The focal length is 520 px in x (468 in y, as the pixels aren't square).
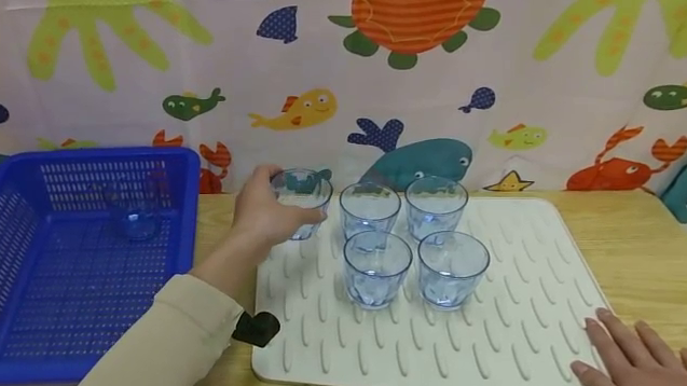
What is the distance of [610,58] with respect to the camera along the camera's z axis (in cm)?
66.1

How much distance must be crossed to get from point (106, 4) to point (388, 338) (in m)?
0.515

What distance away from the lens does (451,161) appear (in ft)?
2.563

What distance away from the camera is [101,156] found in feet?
2.151

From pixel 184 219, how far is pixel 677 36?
0.586 meters

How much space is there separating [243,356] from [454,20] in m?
0.471

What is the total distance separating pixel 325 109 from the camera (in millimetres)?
677

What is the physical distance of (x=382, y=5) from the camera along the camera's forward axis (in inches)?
22.95

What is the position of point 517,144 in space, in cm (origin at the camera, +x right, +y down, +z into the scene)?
(22.4, -7.2, 74.6)

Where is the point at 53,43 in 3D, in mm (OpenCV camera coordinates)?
(-340, -197, 567)

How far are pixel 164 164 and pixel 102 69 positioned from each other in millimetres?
156

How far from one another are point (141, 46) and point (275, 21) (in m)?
0.162

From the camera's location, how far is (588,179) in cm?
79.4

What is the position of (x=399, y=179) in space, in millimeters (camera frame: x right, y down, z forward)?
(77, -21, 770)

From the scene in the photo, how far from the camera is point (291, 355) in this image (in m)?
0.563

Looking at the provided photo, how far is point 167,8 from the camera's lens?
558 mm

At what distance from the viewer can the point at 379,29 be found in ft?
1.982
